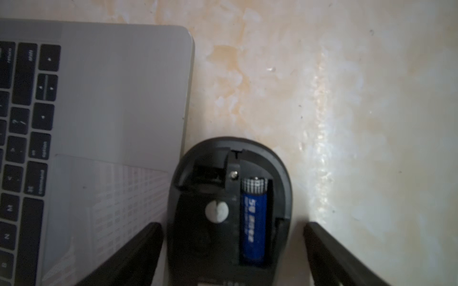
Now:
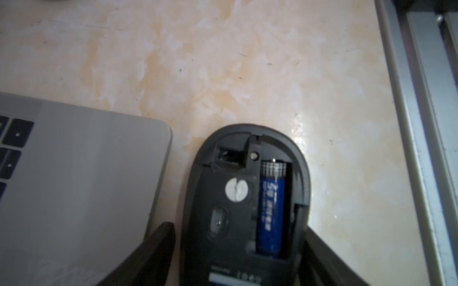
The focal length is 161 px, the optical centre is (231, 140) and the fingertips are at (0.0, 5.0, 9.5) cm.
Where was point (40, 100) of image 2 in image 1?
[59, 22]
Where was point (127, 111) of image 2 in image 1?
[142, 23]
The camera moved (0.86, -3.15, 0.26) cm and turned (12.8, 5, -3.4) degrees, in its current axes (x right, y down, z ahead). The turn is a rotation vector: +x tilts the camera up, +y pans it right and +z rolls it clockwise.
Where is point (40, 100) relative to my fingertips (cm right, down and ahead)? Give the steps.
Match in image 1: (59, 22)
Lens distortion: small
Corrected for the turn = (59, 22) rotated by (-12.8, -5, 3.4) degrees = (59, 53)
Shift in y = 53 - 100 = -47 px
Pixels from centre = 53 - 140 = -87 px
Depth = (focal length * move down - pixels from centre * move ahead) / shift = (161 * (-3.15) - (-87) * 0.26) / (-47) = (-507.15 - (-22.62)) / (-47) = -484.53 / (-47) = 10.3 cm
Right of the camera: about -12.2 cm
Down from the camera: about -2.4 cm
From the fingertips = (right, down, depth) - fingertips = (-12.2, -2.4, 10.3) - (0.0, 5.0, 9.5) = (-12.2, -7.4, 0.8) cm
Is that point where the fingertips would close? no
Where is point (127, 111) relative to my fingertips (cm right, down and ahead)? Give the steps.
Match in image 1: (142, 23)
Lens distortion: small, but non-square pixels can throw off triangulation
Estimated depth: about 11.6 cm
Right of the camera = (x - centre x) * depth / focal length = (127 - 231) * 11.6 / 161 = -7.5 cm
Down from the camera = (y - centre y) * depth / focal length = (111 - 140) * 11.6 / 161 = -2.1 cm
From the fingertips = (right, down, depth) - fingertips = (-7.5, -2.1, 11.6) - (0.0, 5.0, 9.5) = (-7.5, -7.1, 2.1) cm
Is that point where the fingertips would close? no
